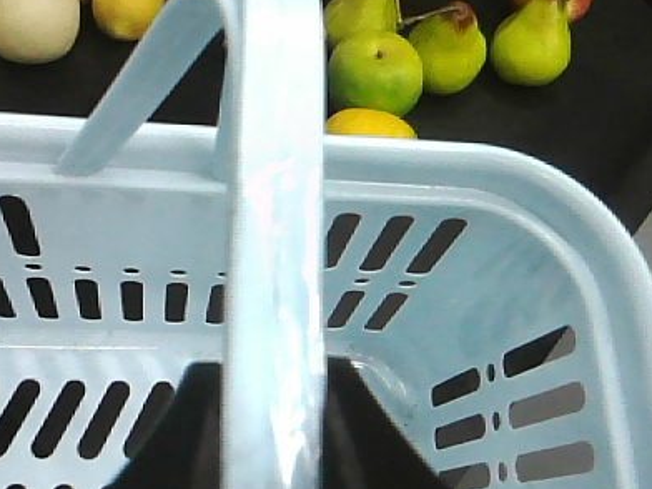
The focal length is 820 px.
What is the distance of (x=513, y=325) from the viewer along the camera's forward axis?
11.05 inches

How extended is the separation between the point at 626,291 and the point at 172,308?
0.176 meters

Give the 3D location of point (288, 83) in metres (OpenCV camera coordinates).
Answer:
(-0.006, -0.024, 0.122)

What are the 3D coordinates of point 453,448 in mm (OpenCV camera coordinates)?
(48, 78, 325)

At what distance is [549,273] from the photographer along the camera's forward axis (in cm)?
25.4

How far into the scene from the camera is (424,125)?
2.385ft

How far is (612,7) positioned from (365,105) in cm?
35.6

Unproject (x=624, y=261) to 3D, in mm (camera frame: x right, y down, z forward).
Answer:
(81, 5, 234)

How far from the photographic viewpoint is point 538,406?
28.6 centimetres

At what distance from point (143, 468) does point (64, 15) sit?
2.065 ft

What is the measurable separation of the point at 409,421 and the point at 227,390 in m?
0.269

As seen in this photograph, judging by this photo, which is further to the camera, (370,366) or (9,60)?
(9,60)

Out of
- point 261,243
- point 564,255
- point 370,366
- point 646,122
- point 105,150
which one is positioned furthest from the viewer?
point 646,122

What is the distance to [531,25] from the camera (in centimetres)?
73.5

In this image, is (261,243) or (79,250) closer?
(261,243)

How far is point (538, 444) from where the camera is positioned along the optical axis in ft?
0.879

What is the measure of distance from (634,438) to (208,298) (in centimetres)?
15.7

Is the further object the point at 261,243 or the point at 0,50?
the point at 0,50

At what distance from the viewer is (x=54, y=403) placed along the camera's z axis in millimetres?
332

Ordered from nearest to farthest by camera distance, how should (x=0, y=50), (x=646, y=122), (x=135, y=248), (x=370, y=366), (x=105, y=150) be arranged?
(x=105, y=150) < (x=135, y=248) < (x=370, y=366) < (x=0, y=50) < (x=646, y=122)

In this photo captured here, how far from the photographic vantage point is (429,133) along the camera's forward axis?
72.3 cm

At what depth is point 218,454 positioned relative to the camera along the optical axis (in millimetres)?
94

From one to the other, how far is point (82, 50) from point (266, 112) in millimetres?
639
